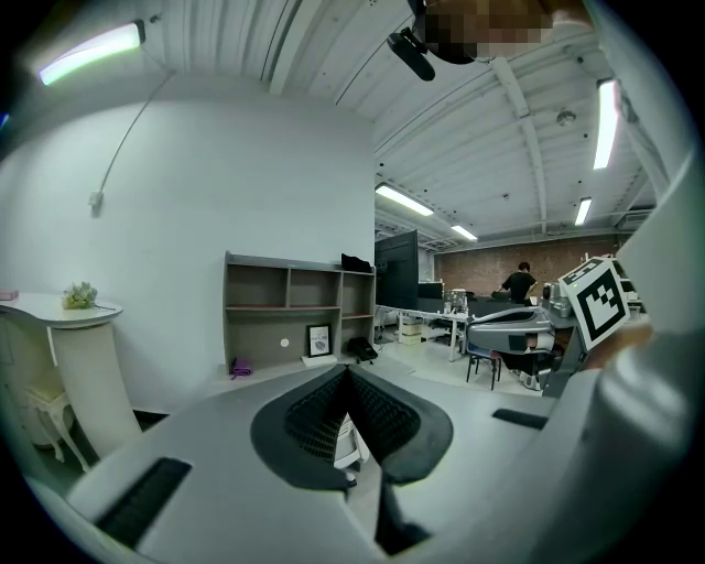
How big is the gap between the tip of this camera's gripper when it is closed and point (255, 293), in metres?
0.893

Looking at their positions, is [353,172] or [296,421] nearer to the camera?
[296,421]

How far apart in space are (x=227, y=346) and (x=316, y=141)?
146.3 cm

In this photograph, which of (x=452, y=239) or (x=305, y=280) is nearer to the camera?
(x=305, y=280)

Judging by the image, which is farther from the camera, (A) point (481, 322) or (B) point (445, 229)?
(B) point (445, 229)

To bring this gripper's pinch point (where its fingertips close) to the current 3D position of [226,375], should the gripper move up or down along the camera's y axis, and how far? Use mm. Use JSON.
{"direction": "down", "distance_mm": 406}

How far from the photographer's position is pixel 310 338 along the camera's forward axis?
3.231ft

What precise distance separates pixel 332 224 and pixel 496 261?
549.6 cm

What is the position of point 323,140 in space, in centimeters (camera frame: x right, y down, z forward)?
(-21.0, -109.9, 105.1)

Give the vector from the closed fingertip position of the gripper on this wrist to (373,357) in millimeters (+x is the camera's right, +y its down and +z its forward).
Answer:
(142, 428, 885)

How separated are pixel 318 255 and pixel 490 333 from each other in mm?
983

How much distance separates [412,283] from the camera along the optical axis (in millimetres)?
1390

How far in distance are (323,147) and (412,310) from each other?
59.64 inches

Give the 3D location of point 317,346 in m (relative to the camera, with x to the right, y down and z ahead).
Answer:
(-0.206, 0.410, 1.003)

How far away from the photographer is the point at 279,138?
875 mm

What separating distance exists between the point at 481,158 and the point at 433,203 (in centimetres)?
150.4

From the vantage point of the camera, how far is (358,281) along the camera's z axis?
1194 millimetres

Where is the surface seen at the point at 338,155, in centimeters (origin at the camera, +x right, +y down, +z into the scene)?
(-9.1, -99.0, 111.9)

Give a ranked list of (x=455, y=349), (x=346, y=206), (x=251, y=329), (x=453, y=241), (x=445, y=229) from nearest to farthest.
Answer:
(x=251, y=329)
(x=346, y=206)
(x=455, y=349)
(x=445, y=229)
(x=453, y=241)

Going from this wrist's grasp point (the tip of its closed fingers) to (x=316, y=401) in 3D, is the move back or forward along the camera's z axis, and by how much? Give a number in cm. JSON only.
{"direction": "back", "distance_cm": 2.9}

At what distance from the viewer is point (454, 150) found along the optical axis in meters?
1.600

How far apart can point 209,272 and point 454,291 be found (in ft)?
10.633

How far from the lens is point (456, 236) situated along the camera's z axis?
446.4 centimetres

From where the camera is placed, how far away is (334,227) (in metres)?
1.097

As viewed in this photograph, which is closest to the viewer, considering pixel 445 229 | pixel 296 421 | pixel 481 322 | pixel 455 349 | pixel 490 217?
pixel 296 421

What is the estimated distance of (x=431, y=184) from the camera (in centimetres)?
245.4

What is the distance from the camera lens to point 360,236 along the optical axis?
121.2 cm
